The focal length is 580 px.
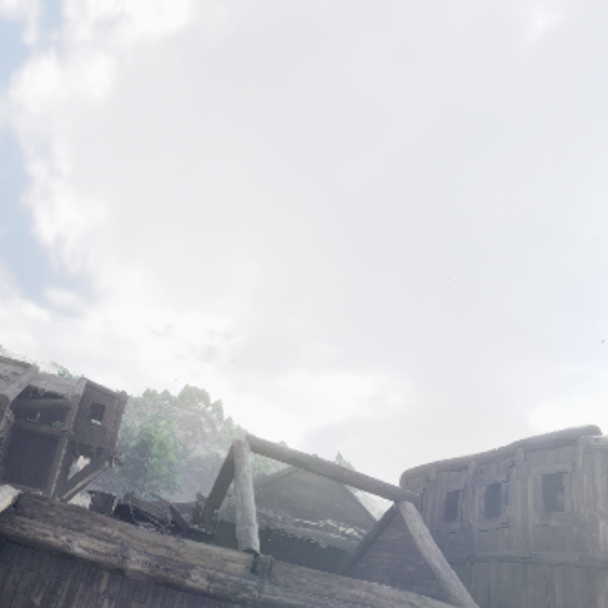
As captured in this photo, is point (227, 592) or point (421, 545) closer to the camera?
point (227, 592)

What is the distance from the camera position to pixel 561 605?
45.0ft

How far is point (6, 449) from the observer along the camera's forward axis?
2450 cm

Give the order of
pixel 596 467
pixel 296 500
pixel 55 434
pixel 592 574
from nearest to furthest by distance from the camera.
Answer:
pixel 592 574 < pixel 596 467 < pixel 55 434 < pixel 296 500

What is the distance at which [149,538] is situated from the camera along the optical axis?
1012 centimetres

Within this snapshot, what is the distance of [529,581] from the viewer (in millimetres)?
14872

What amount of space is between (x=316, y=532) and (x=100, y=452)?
11.2 meters

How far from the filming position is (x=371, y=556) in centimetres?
1706

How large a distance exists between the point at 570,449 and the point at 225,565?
9152 mm

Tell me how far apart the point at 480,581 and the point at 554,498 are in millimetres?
3216

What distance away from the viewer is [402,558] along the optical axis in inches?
604

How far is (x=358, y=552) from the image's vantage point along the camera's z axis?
57.8ft

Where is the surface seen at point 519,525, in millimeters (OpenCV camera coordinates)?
(5413, 5760, 15797)

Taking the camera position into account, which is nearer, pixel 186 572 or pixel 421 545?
pixel 186 572

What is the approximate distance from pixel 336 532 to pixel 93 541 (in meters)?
19.5

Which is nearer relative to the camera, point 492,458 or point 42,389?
point 492,458

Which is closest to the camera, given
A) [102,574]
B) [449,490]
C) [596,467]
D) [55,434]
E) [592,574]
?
[102,574]

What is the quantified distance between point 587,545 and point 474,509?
4.31 m

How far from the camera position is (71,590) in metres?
9.38

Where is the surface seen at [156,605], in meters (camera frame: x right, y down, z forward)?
(-2.58, 5.23, 9.73)

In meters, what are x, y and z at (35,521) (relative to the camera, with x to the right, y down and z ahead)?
(-4.70, 3.82, 9.54)

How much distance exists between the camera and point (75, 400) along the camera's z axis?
25753mm

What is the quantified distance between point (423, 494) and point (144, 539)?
41.8 feet
